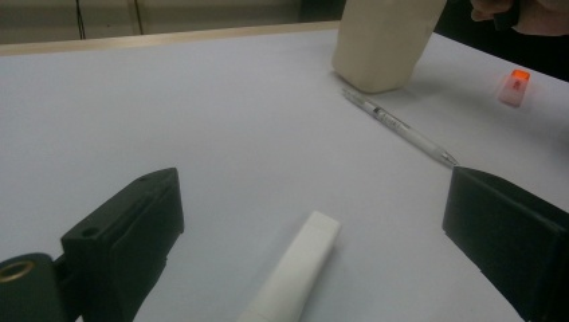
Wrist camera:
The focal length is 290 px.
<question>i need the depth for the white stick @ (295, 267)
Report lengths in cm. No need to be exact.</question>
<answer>14</answer>
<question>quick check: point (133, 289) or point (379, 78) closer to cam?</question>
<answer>point (133, 289)</answer>
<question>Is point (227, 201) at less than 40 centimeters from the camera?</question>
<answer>Yes.</answer>
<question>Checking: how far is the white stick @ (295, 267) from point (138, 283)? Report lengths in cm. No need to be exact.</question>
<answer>9</answer>
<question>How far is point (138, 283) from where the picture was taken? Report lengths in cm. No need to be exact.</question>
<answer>7</answer>
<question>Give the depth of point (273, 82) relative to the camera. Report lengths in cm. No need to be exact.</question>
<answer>34</answer>
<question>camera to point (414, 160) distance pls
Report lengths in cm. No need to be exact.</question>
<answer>26</answer>
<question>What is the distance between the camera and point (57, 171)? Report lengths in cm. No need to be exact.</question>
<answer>20</answer>
